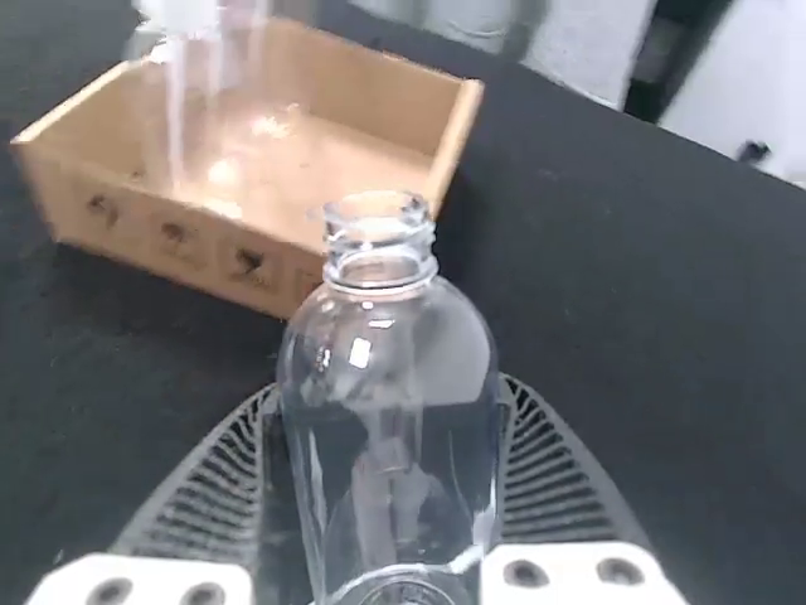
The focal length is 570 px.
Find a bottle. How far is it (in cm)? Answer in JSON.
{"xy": [387, 372], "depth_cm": 10.0}
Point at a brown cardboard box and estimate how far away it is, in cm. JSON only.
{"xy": [387, 120], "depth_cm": 32.6}
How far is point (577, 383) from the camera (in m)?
0.247
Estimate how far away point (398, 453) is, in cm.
10.2
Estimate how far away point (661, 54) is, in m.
1.150
